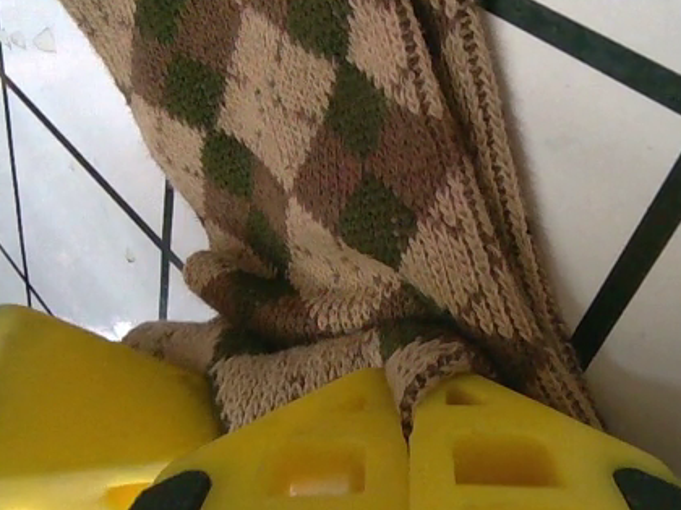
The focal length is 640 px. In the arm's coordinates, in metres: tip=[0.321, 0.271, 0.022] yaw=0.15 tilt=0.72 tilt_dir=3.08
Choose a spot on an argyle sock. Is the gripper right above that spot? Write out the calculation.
Argyle sock: at (281, 80)
Spot straight below the gripper: (469, 353)
Offset right in the image ≈ -0.029 m
Offset up in the image ≈ 0.044 m
Image right, in the arm's axes = (cos(yaw), sin(yaw)) = (cos(0.15), sin(0.15)) = (0.989, 0.149)
Image up, in the arm's axes = (-sin(yaw), cos(yaw)) = (-0.149, 0.989)
Move = offset right * image right + offset up * image up = -0.029 * (0.989, 0.149) + 0.044 * (-0.149, 0.989) = (-0.035, 0.039) m
Goal = tip + move = (0.321, 0.271) + (-0.035, 0.039) = (0.286, 0.310) m
Length of the move = sqrt((-0.035)^2 + 0.039^2) = 0.052 m
Lined up (within 0.02 m)? 0.052 >= 0.02, so no
